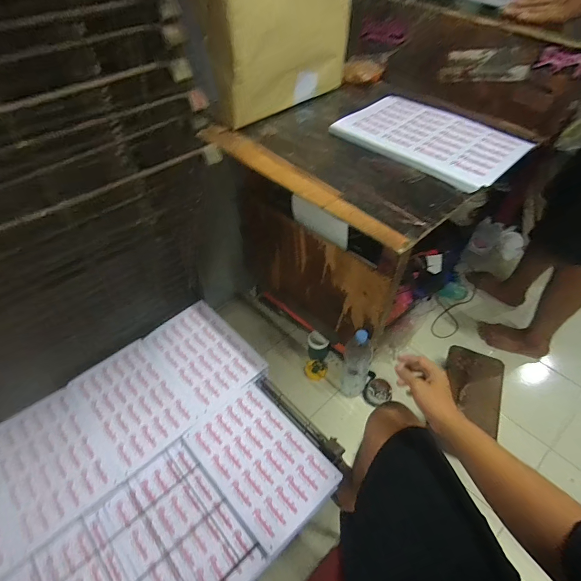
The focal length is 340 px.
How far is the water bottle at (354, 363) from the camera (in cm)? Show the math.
Edge pixels: (362, 328), (351, 397)
True size ≈ 22.0 cm
Apparent size = √((362 − 351)² + (397 − 328)²) = 70 px
Distance from the camera = focal length × true size ÷ apparent size = 340 × 22.0 ÷ 70 = 106.9 cm
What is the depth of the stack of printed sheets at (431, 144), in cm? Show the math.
Edge pixels: (329, 128), (535, 145)
True size ≈ 42.2 cm
Apparent size = √((535 − 329)² + (145 − 128)²) = 207 px
Distance from the camera = focal length × true size ÷ apparent size = 340 × 42.2 ÷ 207 = 69.3 cm
